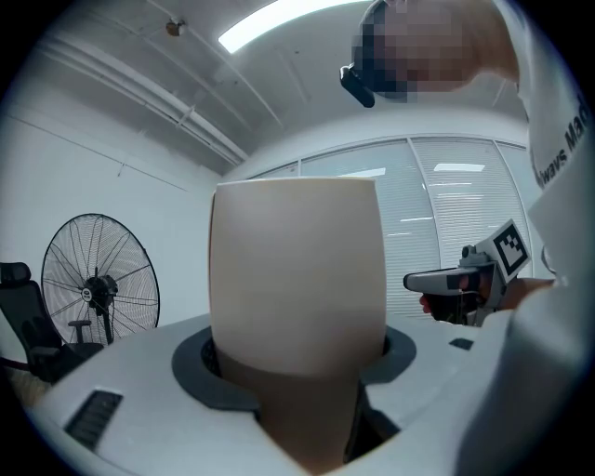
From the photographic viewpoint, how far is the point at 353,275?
60 mm

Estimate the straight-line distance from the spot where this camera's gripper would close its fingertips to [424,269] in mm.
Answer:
1159

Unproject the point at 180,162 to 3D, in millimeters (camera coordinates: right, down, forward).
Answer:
(-1625, -1049, 1473)

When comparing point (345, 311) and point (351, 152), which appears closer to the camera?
point (345, 311)

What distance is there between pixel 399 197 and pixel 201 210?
2.317 m

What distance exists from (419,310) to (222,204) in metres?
1.268

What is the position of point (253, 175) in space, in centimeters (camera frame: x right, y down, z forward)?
(-60.7, -85.0, 177.0)

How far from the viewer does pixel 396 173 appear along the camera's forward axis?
1.022 meters

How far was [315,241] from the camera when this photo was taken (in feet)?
0.203

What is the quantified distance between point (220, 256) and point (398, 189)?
53.00 inches

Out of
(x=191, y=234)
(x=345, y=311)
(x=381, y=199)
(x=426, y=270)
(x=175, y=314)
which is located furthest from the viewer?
(x=191, y=234)

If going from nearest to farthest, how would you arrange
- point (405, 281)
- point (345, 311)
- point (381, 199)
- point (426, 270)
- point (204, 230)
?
point (345, 311), point (405, 281), point (426, 270), point (381, 199), point (204, 230)

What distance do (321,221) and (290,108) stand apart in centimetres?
280.1

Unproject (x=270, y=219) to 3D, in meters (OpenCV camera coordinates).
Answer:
(-0.013, -0.008, 0.063)

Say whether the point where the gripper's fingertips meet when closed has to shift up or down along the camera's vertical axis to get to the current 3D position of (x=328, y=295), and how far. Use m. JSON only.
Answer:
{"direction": "up", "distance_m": 0.027}

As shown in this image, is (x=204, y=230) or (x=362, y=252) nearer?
(x=362, y=252)

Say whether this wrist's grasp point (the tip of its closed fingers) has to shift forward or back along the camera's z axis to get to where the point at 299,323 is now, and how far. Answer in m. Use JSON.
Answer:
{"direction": "back", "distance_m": 0.051}

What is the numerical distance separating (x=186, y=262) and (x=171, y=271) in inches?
8.52

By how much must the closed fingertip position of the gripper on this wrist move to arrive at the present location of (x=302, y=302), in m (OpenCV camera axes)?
(-0.006, -0.024, -0.050)

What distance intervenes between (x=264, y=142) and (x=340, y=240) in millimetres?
2383

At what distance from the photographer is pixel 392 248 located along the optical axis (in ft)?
3.089

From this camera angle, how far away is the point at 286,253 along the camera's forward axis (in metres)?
0.062

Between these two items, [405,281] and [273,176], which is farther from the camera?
[273,176]

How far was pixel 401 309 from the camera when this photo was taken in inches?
32.25

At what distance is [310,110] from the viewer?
1639 mm

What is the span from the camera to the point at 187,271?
1.445 meters

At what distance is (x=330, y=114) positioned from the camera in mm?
1466
